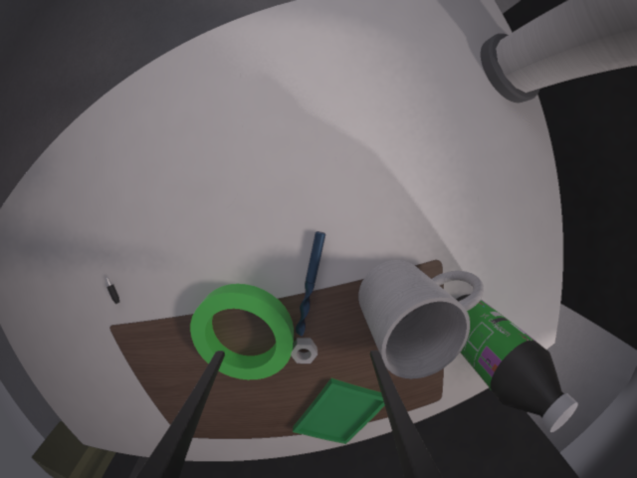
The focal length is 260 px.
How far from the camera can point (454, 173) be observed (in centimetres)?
24.3

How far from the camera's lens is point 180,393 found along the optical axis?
0.949 feet

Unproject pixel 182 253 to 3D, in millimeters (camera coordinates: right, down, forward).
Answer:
(-142, 15, 249)

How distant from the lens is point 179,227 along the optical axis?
0.24 metres

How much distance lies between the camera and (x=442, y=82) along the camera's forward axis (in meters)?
0.22

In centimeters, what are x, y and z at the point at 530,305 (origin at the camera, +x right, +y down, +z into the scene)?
(30.7, 9.6, 28.5)

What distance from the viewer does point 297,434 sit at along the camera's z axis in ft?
1.02

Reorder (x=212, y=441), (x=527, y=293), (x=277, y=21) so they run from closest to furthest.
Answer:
(x=277, y=21) → (x=527, y=293) → (x=212, y=441)

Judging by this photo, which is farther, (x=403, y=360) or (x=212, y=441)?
(x=212, y=441)

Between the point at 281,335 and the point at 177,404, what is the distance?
23.4 centimetres

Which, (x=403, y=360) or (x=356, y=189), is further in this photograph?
(x=356, y=189)

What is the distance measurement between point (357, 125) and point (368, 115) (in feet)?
0.05

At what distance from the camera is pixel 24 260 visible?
9.37 inches

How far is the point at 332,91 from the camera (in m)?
0.22

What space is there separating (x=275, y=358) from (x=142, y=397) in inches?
10.50

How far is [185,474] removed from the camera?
0.53 meters

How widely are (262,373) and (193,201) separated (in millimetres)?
195

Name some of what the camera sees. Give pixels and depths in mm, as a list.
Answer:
- plug [112,292]: 245 mm
- nut [304,356]: 271 mm
- tray [339,412]: 299 mm
- mug [424,326]: 237 mm
- bottle [515,366]: 151 mm
